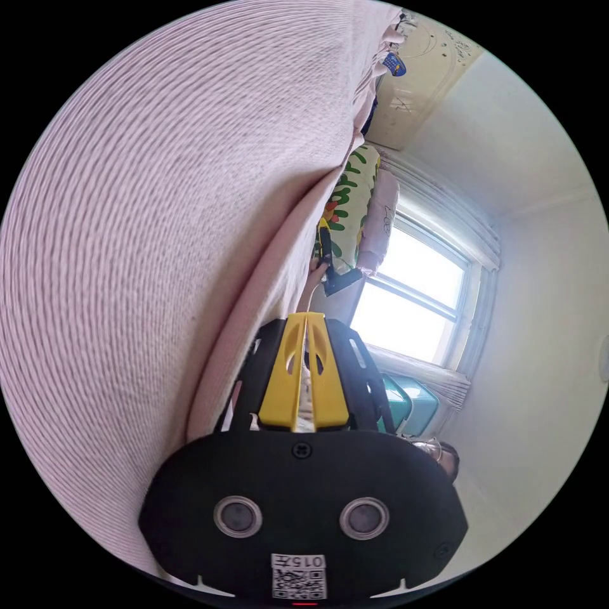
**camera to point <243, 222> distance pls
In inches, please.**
Around 4.4 in.

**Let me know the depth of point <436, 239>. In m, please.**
Around 1.826 m.

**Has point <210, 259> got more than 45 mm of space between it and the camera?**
Yes.

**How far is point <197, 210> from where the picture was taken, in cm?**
Around 6.4 cm.

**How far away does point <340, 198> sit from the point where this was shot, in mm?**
Around 847 mm.

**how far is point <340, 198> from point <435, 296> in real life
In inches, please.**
Around 71.4 in.

